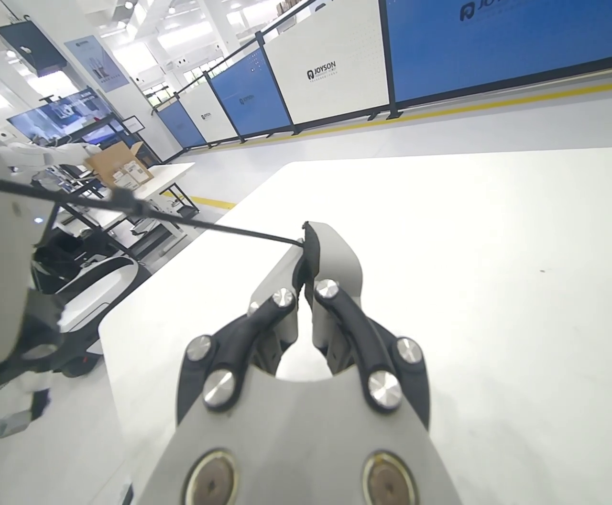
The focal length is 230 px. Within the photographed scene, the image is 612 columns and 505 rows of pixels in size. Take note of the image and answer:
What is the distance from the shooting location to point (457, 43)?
157.0 cm

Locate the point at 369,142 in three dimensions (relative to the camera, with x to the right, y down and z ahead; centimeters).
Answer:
(52.8, -87.9, 189.0)

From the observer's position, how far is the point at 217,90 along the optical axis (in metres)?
2.926

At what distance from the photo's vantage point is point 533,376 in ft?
0.522

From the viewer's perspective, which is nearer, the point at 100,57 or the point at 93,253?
the point at 93,253

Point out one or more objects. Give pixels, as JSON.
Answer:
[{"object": "thin black plastic zip tie", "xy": [215, 226]}]

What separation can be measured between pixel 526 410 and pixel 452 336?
5.9 centimetres

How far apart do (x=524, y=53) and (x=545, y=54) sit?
111 mm

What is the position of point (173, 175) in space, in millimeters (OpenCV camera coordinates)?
(-799, -397, 1255)

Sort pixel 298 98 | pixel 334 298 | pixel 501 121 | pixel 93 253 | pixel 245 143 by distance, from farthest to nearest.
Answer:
pixel 245 143
pixel 298 98
pixel 93 253
pixel 501 121
pixel 334 298

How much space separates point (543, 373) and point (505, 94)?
2269 mm

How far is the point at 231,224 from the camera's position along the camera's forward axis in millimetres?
490

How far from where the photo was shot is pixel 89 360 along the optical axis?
4.192 feet

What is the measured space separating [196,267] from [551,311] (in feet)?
1.595

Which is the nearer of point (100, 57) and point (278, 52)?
point (278, 52)

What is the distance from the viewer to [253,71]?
8.286 feet

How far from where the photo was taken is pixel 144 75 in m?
4.304

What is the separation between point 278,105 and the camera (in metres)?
2.695
